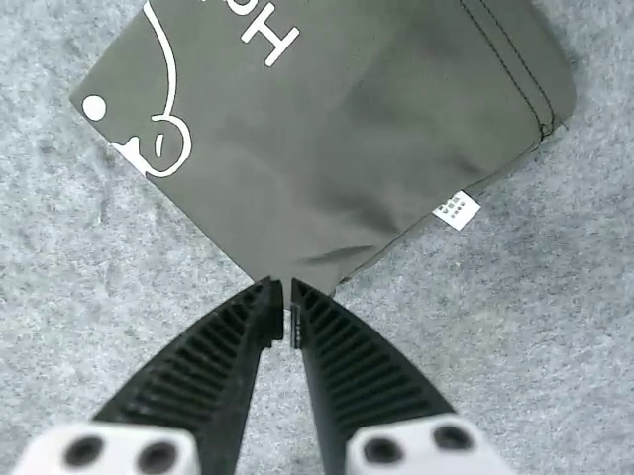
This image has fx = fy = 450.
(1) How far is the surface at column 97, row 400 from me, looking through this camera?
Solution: 28 centimeters
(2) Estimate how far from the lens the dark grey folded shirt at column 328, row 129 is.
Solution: 19 centimeters
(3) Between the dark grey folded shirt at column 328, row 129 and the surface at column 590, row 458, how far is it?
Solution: 26 centimeters
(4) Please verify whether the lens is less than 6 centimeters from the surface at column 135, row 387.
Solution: no
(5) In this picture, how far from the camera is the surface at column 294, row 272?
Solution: 21 centimeters
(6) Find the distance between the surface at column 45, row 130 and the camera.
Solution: 22 centimeters
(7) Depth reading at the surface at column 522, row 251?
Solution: 23 centimeters
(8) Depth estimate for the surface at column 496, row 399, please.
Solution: 26 centimeters
